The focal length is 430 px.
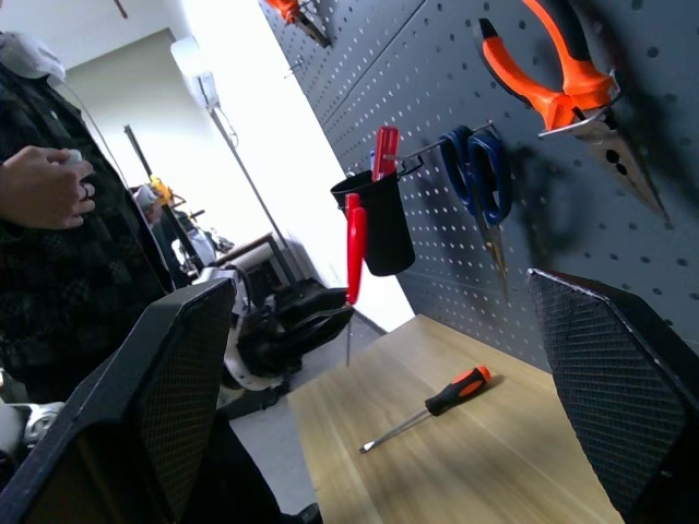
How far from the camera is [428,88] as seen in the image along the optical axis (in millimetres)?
398

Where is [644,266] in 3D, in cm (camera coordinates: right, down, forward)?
(19.4, 0.4, 27.8)

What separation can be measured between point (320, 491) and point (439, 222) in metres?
0.36

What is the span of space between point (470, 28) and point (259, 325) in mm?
297

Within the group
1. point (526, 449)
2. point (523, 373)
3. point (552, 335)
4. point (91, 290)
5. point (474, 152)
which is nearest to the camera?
point (552, 335)

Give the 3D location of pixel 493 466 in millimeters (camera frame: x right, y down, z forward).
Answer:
(141, 199, 411)

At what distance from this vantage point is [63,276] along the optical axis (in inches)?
30.33

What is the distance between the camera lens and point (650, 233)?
0.26 metres

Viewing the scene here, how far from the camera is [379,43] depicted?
1.430ft

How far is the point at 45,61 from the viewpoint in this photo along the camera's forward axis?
86.7 centimetres

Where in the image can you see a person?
(49, 218)

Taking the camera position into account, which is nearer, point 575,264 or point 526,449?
point 575,264

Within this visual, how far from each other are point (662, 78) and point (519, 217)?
17.2 cm

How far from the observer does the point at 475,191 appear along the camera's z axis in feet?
1.17

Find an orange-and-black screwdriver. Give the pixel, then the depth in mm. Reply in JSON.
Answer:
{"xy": [431, 407], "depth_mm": 519}

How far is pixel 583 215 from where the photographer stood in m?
0.30

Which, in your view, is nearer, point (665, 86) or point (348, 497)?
point (665, 86)

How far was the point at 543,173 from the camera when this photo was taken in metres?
0.32

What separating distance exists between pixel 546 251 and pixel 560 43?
186mm
